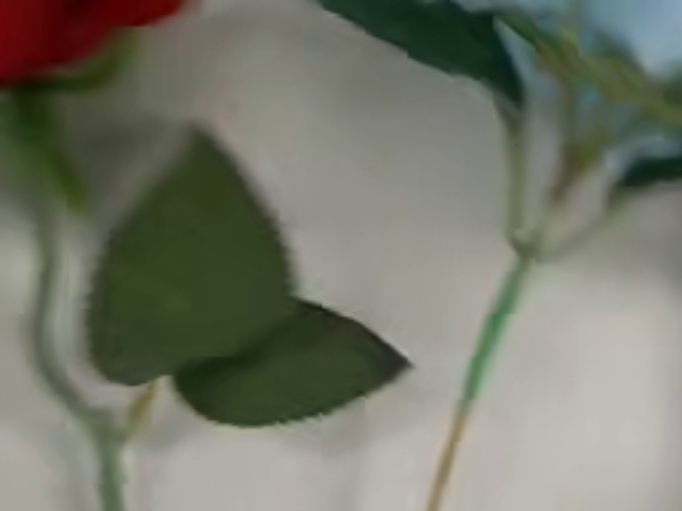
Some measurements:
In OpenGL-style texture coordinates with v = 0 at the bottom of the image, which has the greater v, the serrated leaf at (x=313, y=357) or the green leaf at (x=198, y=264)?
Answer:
The green leaf
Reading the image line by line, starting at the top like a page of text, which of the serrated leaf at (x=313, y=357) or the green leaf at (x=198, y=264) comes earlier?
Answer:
The green leaf
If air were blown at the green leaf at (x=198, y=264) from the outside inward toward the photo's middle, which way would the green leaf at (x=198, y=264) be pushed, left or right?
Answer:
Right
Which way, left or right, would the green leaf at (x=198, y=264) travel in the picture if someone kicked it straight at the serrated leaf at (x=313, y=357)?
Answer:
Right
